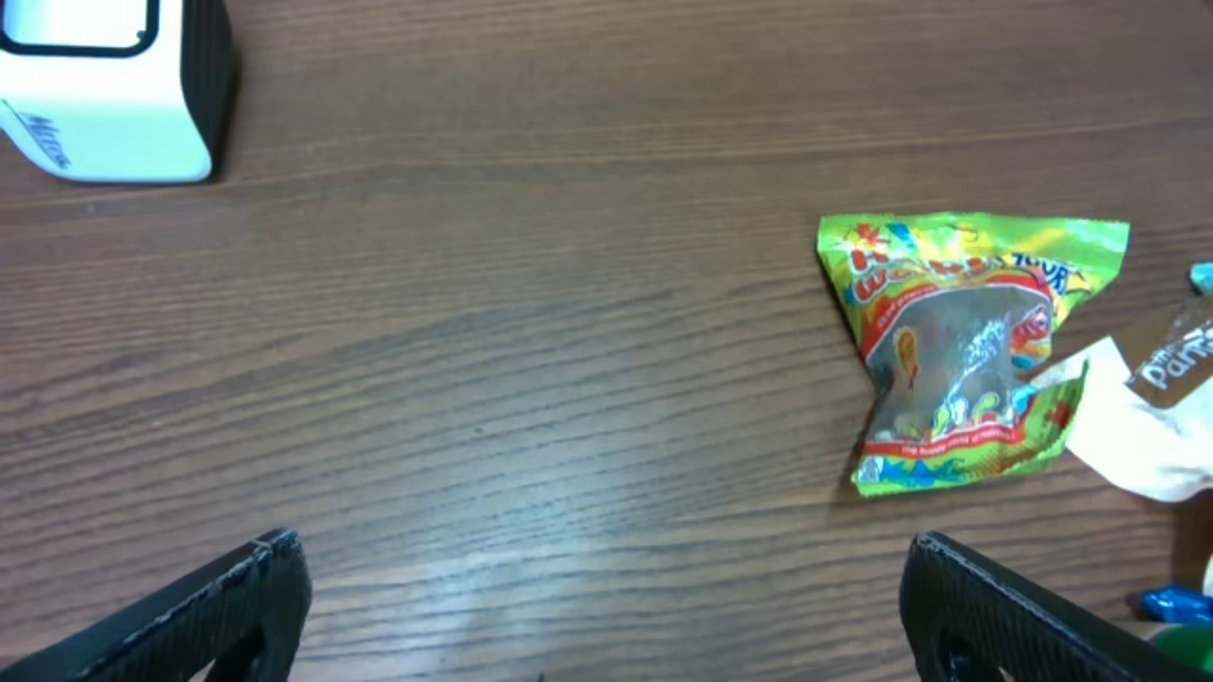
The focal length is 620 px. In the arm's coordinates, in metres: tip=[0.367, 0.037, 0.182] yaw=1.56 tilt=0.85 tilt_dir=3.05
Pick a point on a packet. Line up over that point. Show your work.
Packet: at (1143, 419)
Going straight down, the gripper lands at: (558, 594)
Error right in the image ≈ 0.288 m
Error up in the image ≈ 0.083 m
Image right, in the arm's axes = (cos(yaw), sin(yaw)) = (cos(1.56), sin(1.56)) = (0.011, 1.000)
Image up, in the arm's axes = (-sin(yaw), cos(yaw)) = (-1.000, 0.011)
Move = error right · image right + error up · image up = 0.288 · (0.011, 1.000) + 0.083 · (-1.000, 0.011) = (-0.080, 0.289) m
Target = tip + move = (0.367, 0.037) + (-0.080, 0.289) = (0.287, 0.326) m
Distance to move = √((-0.080)² + 0.289²) = 0.300 m
Lined up before moving (within 0.02 m)? 0.300 ≥ 0.02, so no
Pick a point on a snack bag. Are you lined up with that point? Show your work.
Snack bag: at (961, 285)
Going straight down, the gripper lands at: (558, 594)
Error right in the image ≈ 0.179 m
Error up in the image ≈ 0.132 m
Image right, in the arm's axes = (cos(yaw), sin(yaw)) = (cos(1.56), sin(1.56)) = (0.011, 1.000)
Image up, in the arm's axes = (-sin(yaw), cos(yaw)) = (-1.000, 0.011)
Move = error right · image right + error up · image up = 0.179 · (0.011, 1.000) + 0.132 · (-1.000, 0.011) = (-0.130, 0.180) m
Target = tip + move = (0.367, 0.037) + (-0.130, 0.180) = (0.237, 0.217) m
Distance to move = √((-0.130)² + 0.180²) = 0.222 m
Lined up (within 0.02 m)? 0.222 ≥ 0.02, so no
